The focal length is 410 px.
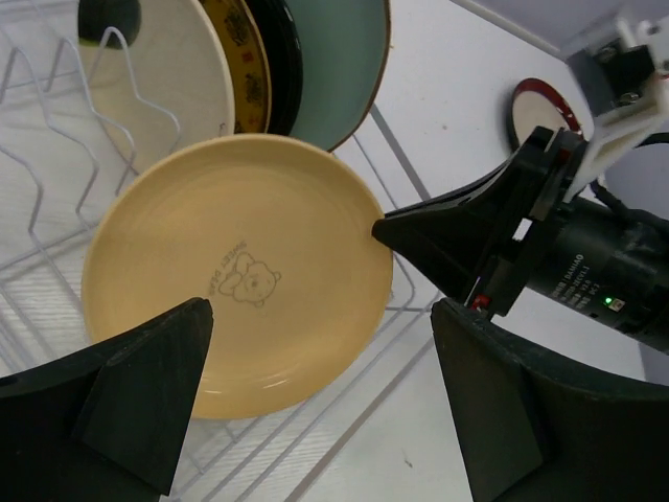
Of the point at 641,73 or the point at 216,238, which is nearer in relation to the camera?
the point at 641,73

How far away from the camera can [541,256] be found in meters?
0.208

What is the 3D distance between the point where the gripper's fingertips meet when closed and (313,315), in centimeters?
16.3

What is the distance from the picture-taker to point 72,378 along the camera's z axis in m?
0.074

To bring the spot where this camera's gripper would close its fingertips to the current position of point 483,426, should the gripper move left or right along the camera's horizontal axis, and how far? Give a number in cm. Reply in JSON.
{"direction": "right", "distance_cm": 4.2}

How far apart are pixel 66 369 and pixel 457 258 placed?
21.2 centimetres

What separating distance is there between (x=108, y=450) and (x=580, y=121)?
2.935ft

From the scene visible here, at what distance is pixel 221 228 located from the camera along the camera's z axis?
0.874 feet

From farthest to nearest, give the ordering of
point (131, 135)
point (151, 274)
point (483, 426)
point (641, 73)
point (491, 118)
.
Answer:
point (491, 118), point (131, 135), point (151, 274), point (641, 73), point (483, 426)

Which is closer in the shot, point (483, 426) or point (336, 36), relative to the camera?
point (483, 426)

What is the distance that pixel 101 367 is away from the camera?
0.081 m

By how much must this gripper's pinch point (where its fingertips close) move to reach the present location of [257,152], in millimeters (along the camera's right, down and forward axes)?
(-42, -79, 95)

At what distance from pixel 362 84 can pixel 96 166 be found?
21.2 centimetres

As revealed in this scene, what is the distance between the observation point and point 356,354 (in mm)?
306

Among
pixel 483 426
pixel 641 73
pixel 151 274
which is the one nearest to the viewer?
pixel 483 426

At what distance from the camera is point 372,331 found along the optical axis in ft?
1.004

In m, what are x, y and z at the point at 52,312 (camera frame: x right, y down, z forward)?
(-0.199, 0.039, 0.283)

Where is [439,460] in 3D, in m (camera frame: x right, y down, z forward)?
(0.108, 0.216, 0.430)

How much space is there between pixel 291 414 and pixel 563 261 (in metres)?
0.256

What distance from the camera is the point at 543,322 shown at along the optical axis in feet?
1.876

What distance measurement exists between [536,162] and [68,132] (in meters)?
0.329

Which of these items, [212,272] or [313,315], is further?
[313,315]

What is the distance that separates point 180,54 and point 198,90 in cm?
2.3

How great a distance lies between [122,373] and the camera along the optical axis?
88mm

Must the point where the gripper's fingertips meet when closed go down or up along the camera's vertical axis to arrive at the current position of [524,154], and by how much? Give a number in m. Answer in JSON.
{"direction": "up", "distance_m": 0.067}

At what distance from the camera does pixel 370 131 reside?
478 mm

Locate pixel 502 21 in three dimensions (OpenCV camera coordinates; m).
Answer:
(0.282, -0.403, 0.692)
